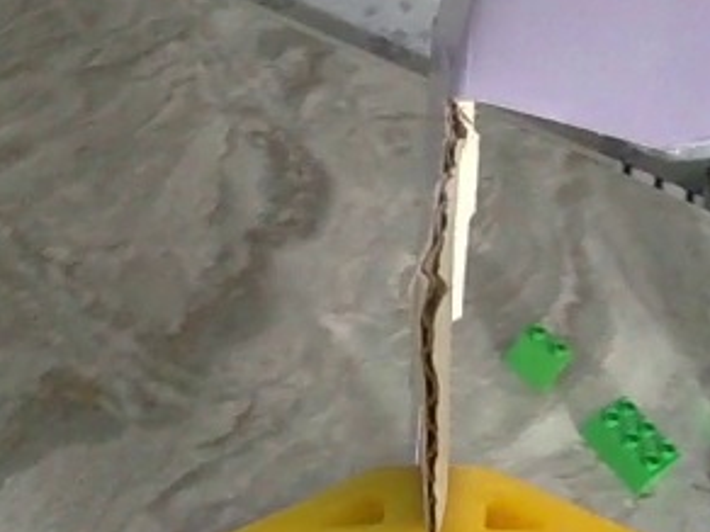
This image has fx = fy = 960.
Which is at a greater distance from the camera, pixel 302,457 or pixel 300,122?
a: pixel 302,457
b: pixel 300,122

b

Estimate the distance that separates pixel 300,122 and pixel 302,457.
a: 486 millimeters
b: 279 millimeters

b

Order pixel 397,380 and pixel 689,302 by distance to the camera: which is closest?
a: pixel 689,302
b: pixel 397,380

b

